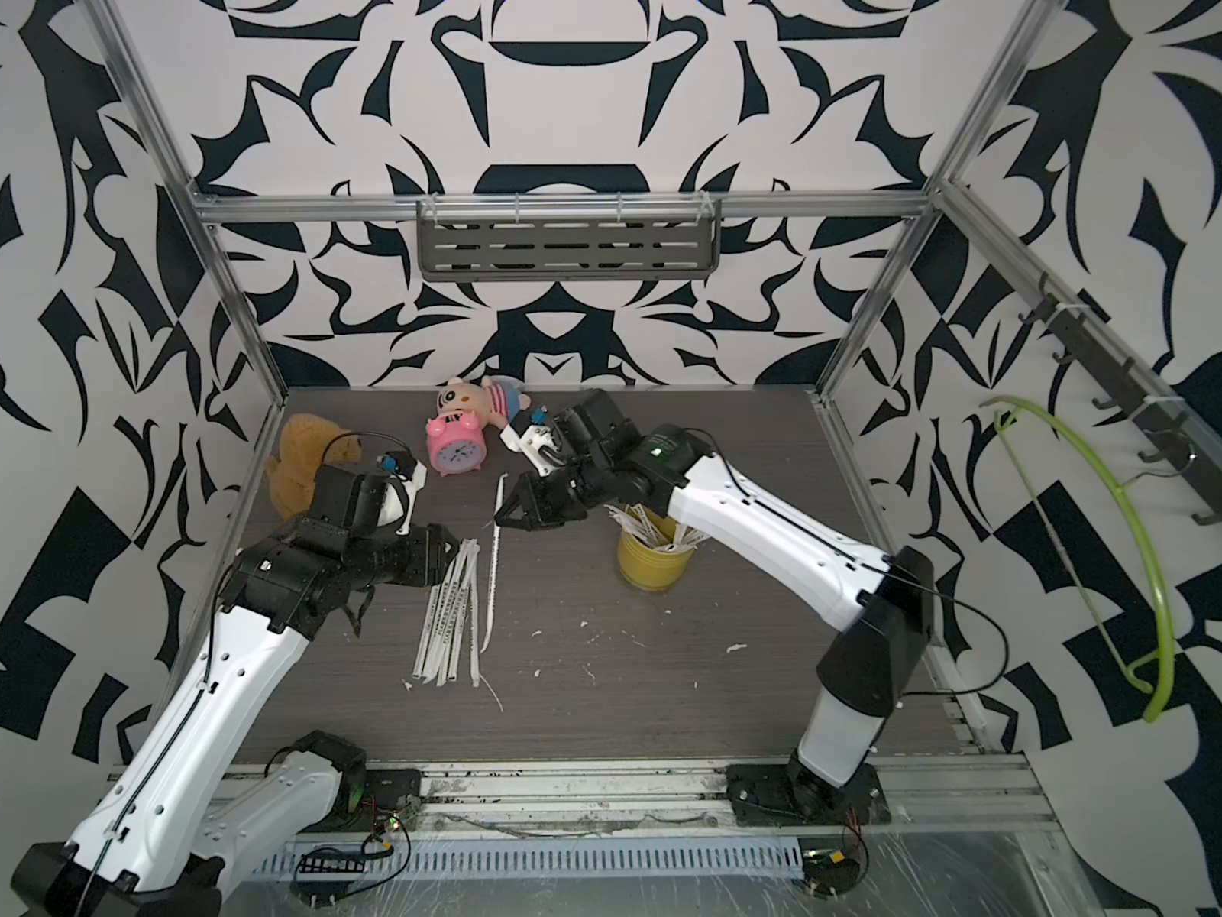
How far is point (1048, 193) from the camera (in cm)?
74.9
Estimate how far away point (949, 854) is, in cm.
72.1
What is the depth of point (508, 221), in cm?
95.5
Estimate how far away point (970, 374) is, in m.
0.88
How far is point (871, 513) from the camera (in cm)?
110.1
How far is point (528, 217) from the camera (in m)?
0.94
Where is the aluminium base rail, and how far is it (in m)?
(952, 796), 0.775 m
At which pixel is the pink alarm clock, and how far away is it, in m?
(456, 440), 1.043 m
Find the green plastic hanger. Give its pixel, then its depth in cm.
(1003, 419), 79.7 cm
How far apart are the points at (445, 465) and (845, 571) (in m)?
0.73
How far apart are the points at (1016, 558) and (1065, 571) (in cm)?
10.6
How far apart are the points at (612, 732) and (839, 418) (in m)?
0.84
